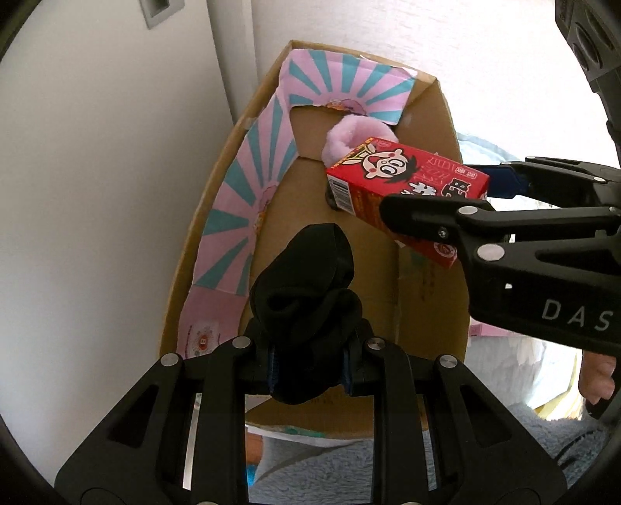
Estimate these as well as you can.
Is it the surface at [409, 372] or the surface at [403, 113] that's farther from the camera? the surface at [403, 113]
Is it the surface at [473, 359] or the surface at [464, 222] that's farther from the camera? the surface at [473, 359]
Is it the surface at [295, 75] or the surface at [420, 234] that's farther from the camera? the surface at [295, 75]
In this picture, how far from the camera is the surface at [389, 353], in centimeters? about 7.1 centimeters
